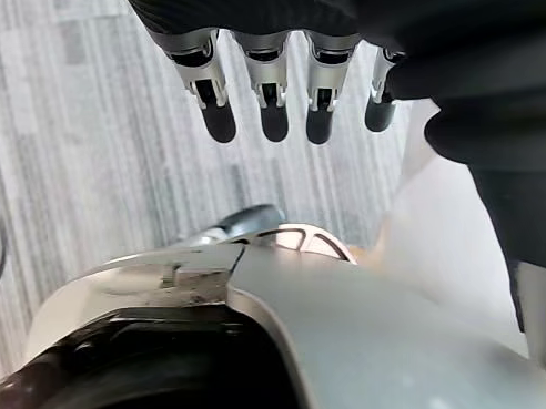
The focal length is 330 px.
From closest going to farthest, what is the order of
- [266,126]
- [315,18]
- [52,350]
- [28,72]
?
[315,18], [52,350], [266,126], [28,72]

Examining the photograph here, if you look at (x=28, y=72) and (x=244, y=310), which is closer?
(x=244, y=310)

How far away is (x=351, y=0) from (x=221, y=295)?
0.367 feet

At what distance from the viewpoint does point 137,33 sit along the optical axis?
1.872 ft

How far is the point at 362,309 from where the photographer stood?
12.5 cm

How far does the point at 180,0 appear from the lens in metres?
0.080

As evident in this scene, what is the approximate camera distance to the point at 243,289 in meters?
0.137

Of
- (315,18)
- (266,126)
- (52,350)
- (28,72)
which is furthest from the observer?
(28,72)

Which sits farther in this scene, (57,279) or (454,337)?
(57,279)

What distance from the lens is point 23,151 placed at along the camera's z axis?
571 millimetres

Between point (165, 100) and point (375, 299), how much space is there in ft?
1.757

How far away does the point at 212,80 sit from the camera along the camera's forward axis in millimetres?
144

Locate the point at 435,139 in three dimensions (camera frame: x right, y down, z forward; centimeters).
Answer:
(3.3, -1.3, 6.6)

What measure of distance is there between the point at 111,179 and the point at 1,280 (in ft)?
0.745

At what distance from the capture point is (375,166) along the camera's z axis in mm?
594

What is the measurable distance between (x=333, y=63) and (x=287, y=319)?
10.2 centimetres

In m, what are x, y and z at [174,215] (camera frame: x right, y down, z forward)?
(-0.161, 0.018, 0.579)

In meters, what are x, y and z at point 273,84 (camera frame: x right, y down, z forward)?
(0.001, -0.056, 0.158)

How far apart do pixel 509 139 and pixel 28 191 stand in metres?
0.668

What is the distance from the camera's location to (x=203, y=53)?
0.123 meters

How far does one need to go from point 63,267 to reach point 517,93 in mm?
653

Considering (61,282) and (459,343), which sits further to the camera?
(61,282)

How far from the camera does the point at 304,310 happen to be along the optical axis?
0.123m
